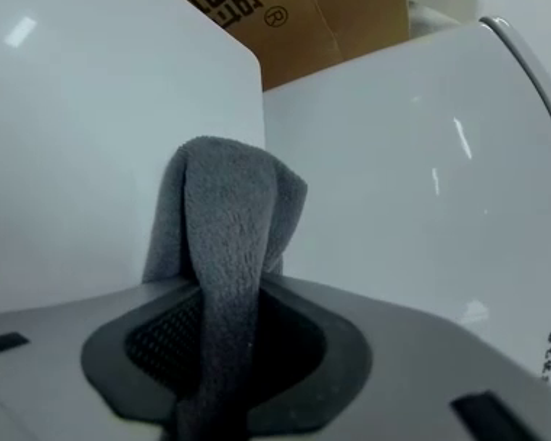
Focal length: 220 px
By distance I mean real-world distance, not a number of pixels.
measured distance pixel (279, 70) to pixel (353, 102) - 20.7 centimetres
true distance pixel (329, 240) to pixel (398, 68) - 17.5 centimetres
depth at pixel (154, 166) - 9.6 centimetres
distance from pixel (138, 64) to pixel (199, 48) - 6.4 centimetres
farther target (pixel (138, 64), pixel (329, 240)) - Pixel (329, 240)
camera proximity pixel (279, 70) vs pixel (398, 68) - Pixel (398, 68)
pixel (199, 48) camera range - 12.6 centimetres
